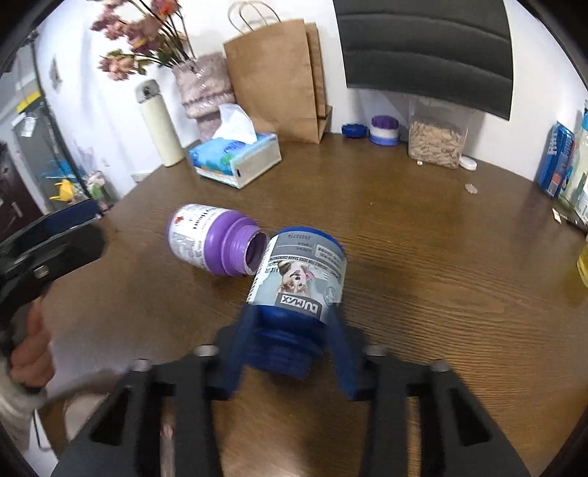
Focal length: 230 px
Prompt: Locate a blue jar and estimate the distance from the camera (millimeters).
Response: (300, 279), 131 mm

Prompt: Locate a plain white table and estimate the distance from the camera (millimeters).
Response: Plain white table not visible.

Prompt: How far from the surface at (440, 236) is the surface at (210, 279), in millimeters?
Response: 255 mm.

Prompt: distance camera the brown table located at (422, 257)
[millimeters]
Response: 200 mm.

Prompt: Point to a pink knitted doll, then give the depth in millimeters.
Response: Can't see any pink knitted doll.

